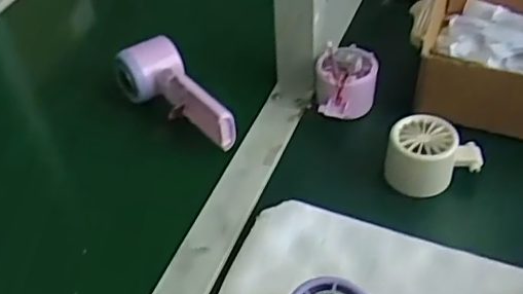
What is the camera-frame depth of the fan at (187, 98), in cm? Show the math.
Edges: (136, 43), (226, 151)
Real size across the view ≈ 13.6 cm
Size in pixels = sqrt((226 - 136)^2 + (151 - 43)^2) = 141 px
Focal length ≈ 610 px
Depth = focal length * real size / size in pixels = 610 * 13.6 / 141 = 58.8 cm
